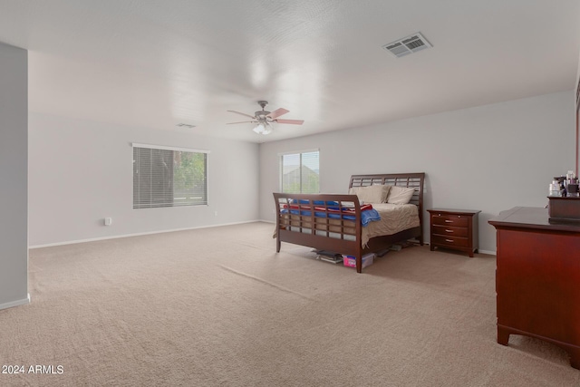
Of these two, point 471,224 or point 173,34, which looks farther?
point 471,224

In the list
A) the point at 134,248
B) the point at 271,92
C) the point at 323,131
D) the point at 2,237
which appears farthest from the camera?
the point at 323,131

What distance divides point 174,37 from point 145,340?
2.55m

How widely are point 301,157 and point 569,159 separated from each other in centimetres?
533

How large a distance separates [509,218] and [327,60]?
2216 mm

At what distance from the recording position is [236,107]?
4.71 metres

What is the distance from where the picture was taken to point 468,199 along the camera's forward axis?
16.0 feet

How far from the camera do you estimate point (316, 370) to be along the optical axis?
68.0 inches

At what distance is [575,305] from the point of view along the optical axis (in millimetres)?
1720

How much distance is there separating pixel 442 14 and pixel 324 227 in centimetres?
281

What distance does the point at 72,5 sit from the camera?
2.05 meters

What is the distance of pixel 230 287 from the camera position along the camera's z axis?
10.3 ft

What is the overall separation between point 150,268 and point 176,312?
5.28 feet

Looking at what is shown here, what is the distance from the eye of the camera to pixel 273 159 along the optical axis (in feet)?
27.7

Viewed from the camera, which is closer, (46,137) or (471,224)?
(471,224)

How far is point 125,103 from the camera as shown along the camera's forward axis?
4.52m

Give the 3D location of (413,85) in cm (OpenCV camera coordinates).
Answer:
(167, -146, 372)

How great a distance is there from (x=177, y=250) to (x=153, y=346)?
310cm

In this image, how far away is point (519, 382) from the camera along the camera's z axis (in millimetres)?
1607

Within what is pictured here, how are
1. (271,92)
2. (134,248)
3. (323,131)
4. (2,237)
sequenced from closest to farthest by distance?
(2,237), (271,92), (134,248), (323,131)

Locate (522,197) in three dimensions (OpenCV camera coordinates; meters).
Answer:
(3.68, 0.06, 4.36)

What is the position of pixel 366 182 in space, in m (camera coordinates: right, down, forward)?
(1.72, -0.24, 6.18)

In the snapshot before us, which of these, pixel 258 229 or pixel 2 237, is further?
pixel 258 229
